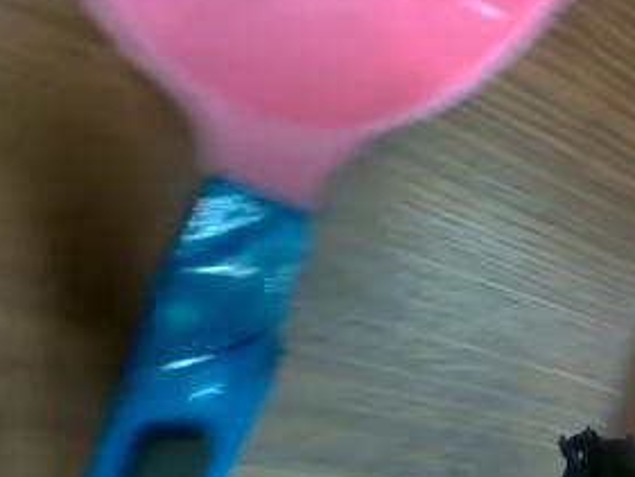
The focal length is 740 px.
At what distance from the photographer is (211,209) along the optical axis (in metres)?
0.094

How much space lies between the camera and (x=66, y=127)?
110 millimetres

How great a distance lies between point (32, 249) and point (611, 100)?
12.4 cm

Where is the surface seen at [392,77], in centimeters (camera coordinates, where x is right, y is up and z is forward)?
(1.0, 2.3, 10.4)

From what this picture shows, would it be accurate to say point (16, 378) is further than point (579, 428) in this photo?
No

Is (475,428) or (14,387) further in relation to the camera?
(475,428)

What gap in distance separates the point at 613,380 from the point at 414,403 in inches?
2.40

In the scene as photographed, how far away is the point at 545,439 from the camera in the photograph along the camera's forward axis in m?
0.186

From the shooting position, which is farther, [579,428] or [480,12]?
[579,428]

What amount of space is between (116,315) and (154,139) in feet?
0.100

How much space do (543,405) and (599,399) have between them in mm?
19

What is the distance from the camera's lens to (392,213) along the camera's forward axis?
5.67 inches

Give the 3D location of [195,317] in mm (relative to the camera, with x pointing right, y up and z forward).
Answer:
(-17, -11, 101)

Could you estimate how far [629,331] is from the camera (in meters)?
0.188

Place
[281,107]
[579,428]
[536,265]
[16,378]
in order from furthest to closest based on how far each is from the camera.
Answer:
[579,428] → [536,265] → [16,378] → [281,107]

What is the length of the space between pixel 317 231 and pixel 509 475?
0.088 metres

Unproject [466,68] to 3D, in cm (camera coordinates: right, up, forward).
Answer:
(2.0, 2.3, 10.1)

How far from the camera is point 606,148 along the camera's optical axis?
0.547ft

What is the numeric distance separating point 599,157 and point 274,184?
98 millimetres

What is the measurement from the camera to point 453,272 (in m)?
0.156

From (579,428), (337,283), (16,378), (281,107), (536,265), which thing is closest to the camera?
(281,107)

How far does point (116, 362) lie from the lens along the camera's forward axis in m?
0.125

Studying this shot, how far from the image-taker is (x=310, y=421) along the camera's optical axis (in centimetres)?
14.9
